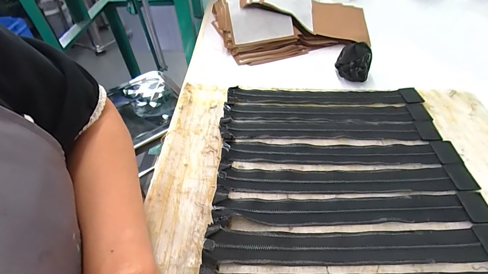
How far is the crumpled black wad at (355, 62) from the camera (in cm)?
43.3
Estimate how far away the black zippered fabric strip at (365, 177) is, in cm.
31.5
